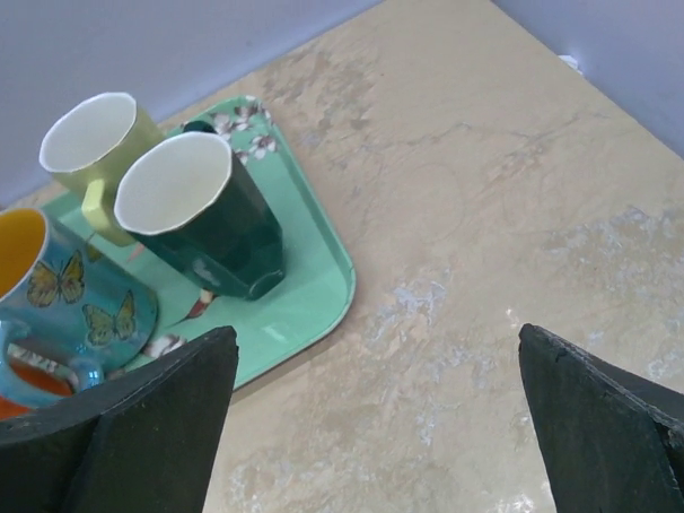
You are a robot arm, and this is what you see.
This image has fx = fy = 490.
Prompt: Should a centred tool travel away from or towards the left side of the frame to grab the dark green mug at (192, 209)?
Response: towards

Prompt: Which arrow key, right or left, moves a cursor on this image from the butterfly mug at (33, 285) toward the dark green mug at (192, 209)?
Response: right

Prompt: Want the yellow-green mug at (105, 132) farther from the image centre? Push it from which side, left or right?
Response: right

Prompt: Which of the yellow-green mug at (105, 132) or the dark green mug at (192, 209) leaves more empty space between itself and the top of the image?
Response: the dark green mug

